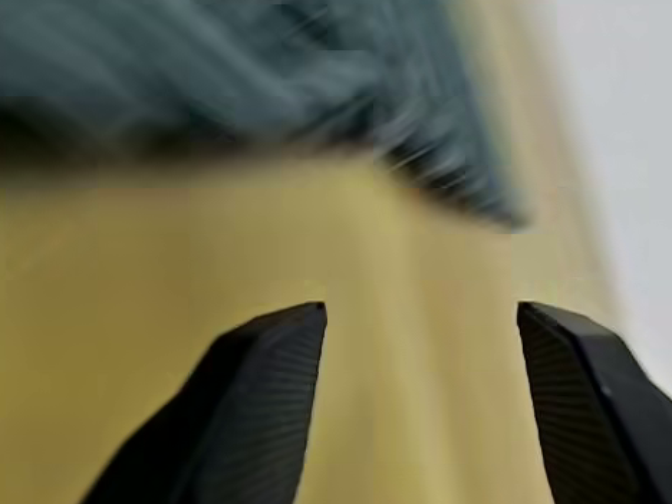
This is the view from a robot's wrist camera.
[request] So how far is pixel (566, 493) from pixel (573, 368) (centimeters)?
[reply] 2.1cm
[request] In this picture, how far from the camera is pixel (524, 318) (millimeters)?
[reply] 88mm
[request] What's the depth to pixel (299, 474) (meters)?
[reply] 0.081m
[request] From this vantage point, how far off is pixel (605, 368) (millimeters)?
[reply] 61mm
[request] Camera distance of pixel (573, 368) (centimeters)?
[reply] 6.4cm
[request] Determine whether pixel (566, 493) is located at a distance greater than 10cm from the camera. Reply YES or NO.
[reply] NO
